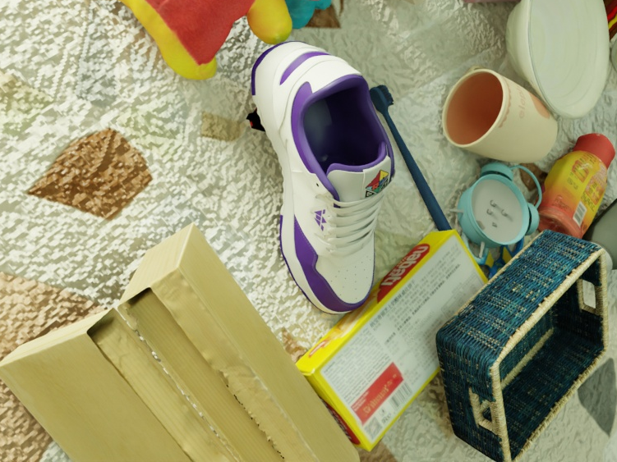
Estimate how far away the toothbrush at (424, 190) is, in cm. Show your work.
Edge pixels: (376, 87), (448, 230)
Actual span across the view ~ 15.9 cm
Apparent span = sqrt((448 - 376)**2 + (230 - 87)**2) = 160 px
Focal length ~ 750 px
Distance from the camera = focal length * actual span / apparent span = 750 * 15.9 / 160 = 74.5 cm
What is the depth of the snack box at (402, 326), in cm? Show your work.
Edge pixels: (330, 409), (477, 264)
Actual span across the view ~ 19.1 cm
Apparent span = sqrt((477 - 330)**2 + (409 - 264)**2) = 206 px
Distance from the camera = focal length * actual span / apparent span = 750 * 19.1 / 206 = 69.5 cm
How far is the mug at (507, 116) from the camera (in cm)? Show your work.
Edge pixels: (446, 98), (556, 141)
Actual span across the view ~ 12.4 cm
Apparent span = sqrt((556 - 446)**2 + (141 - 98)**2) = 118 px
Distance from the camera = focal length * actual span / apparent span = 750 * 12.4 / 118 = 78.8 cm
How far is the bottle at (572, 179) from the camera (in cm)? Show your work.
Edge pixels: (590, 133), (563, 234)
Actual span across the view ~ 11.8 cm
Apparent span = sqrt((590 - 563)**2 + (234 - 133)**2) = 105 px
Distance from the camera = focal length * actual span / apparent span = 750 * 11.8 / 105 = 84.3 cm
